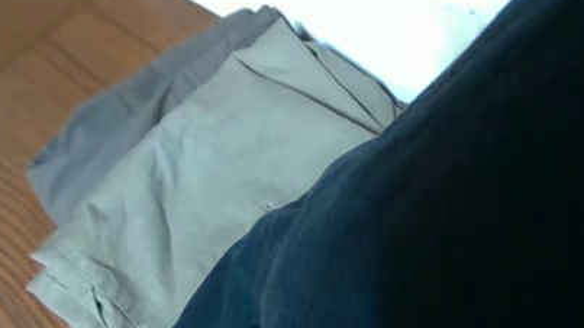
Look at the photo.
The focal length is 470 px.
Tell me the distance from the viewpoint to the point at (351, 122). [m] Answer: 0.361 m
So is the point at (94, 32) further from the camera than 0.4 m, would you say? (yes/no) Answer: Yes
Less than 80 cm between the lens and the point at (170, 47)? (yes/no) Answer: Yes
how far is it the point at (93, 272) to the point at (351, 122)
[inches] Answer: 8.7 in
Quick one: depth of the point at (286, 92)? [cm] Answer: 37.5 cm
